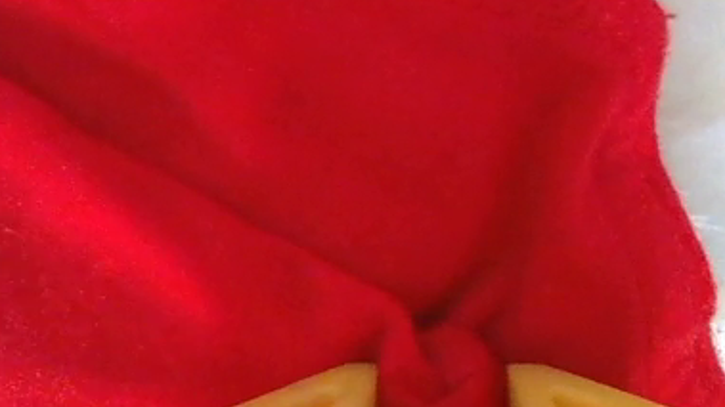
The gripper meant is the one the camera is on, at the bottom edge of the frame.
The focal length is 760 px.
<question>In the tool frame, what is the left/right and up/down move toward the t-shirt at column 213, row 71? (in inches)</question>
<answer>Left by 1.1 in, up by 1.6 in</answer>
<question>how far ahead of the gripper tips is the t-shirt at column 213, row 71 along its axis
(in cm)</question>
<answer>1.1 cm</answer>
